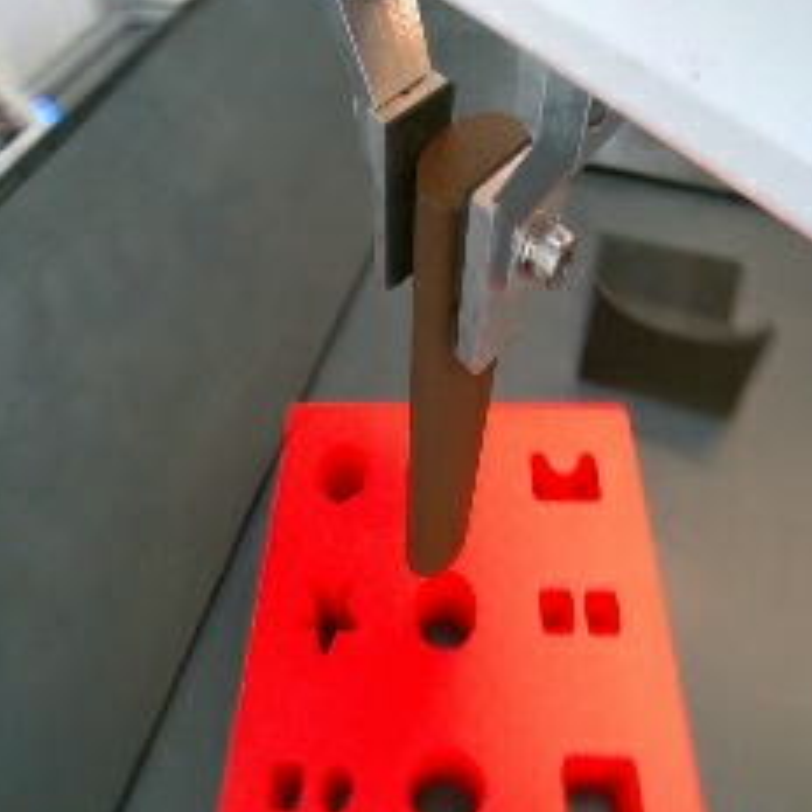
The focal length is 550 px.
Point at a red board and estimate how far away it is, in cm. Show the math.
Location: (519, 698)
Opposite edges: (257, 626), (666, 626)
Size in the image = 666 - 257 = 409 px
Actual size ≈ 22.6 cm
Depth = focal length · actual size / size in the image = 550 · 22.6 / 409 = 30.4 cm
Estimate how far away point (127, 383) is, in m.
0.351
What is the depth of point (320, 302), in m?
0.475
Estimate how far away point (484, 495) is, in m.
0.342
